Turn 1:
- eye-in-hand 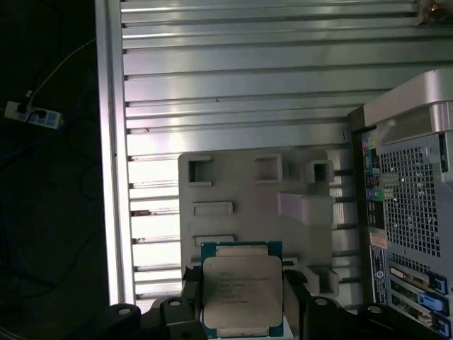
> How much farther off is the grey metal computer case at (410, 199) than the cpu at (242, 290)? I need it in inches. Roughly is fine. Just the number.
6
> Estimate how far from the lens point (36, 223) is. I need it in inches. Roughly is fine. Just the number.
47
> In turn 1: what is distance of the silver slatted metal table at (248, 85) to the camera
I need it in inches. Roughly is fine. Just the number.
16
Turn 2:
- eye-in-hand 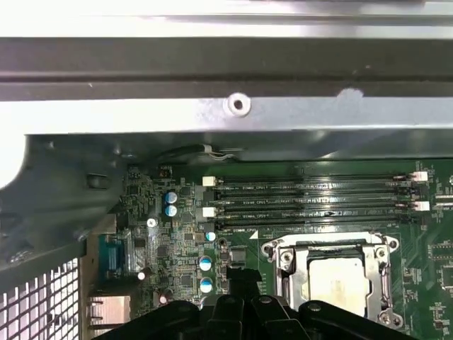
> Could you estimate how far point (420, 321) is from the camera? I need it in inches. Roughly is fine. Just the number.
8
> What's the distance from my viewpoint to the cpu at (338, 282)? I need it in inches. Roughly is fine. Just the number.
8
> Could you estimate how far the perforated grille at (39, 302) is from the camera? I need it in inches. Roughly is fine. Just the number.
5
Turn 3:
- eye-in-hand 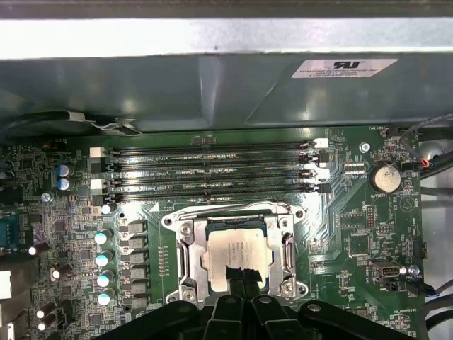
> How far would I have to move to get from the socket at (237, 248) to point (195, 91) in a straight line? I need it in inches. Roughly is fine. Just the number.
5
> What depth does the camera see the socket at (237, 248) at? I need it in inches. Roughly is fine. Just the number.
8
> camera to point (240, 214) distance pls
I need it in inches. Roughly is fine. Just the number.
8
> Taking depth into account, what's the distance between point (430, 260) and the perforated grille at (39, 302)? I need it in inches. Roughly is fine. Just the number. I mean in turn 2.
10
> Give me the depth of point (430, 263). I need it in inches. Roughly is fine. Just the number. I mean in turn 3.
9
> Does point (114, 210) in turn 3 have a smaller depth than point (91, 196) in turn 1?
yes
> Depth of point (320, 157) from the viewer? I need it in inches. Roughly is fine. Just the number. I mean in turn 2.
8
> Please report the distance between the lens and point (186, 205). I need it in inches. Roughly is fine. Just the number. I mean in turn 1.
16
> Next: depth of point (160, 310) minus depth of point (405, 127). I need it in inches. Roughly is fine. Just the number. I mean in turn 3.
-4
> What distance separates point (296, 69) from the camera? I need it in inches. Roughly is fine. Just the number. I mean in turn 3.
4
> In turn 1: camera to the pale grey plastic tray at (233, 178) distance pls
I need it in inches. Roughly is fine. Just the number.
16
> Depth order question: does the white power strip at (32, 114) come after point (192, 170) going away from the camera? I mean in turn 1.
yes
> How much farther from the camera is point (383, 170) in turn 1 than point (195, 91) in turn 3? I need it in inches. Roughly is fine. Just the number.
9
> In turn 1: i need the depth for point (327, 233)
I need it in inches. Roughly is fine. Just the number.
16
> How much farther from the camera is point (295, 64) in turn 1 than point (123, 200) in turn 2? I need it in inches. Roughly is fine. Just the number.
9
